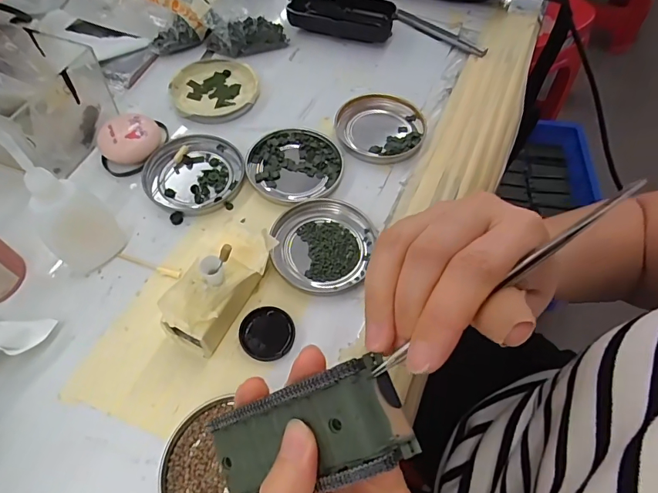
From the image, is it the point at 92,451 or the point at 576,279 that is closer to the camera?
the point at 92,451

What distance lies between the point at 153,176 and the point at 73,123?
76 mm

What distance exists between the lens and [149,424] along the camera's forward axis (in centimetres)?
26.0

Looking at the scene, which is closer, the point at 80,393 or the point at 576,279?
the point at 80,393

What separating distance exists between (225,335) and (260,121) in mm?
199

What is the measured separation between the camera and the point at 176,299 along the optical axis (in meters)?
0.26

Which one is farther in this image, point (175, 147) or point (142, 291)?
point (175, 147)

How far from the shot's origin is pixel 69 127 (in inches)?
13.85

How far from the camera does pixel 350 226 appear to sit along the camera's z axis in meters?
0.34

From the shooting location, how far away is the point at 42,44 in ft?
1.14

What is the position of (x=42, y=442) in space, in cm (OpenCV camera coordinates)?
(-16.8, 11.5, 25.6)

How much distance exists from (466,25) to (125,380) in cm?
48.0

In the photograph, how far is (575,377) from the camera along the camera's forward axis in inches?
10.35

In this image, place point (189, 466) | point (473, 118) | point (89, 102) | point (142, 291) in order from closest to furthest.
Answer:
point (189, 466) < point (142, 291) < point (89, 102) < point (473, 118)

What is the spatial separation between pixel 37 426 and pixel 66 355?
0.04 meters

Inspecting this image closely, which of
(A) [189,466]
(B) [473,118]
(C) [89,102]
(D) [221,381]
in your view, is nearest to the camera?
(A) [189,466]

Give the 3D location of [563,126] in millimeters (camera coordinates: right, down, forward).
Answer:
(562, -288, 1060)

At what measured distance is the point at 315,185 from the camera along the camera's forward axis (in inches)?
14.29

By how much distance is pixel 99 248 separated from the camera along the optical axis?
309 millimetres

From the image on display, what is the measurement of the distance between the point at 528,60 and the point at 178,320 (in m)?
0.43

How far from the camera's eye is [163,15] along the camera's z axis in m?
0.44

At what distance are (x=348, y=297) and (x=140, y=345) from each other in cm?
14.2

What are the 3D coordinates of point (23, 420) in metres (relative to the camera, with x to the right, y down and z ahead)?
(-0.183, 0.105, 0.261)
